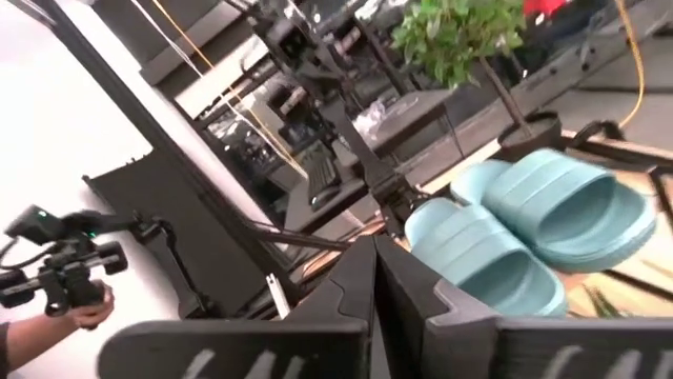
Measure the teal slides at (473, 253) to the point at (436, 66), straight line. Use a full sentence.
The straight-line distance between the teal slides at (473, 253) and the point at (436, 66) is 0.45 meters.
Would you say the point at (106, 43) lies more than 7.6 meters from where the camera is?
nope
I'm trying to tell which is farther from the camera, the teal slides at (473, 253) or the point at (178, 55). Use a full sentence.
Of the teal slides at (473, 253) and the point at (178, 55), the more remote from the camera is the point at (178, 55).
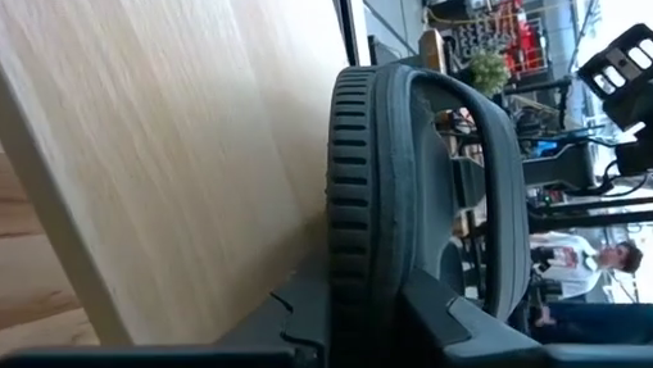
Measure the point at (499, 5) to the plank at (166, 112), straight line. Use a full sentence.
The straight-line distance between the point at (499, 5) and the plank at (166, 112) is 5.69 meters.
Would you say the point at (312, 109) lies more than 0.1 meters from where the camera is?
yep
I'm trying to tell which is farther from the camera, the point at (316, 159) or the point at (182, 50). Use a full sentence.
Of the point at (316, 159) and the point at (182, 50), the more remote from the camera is the point at (316, 159).
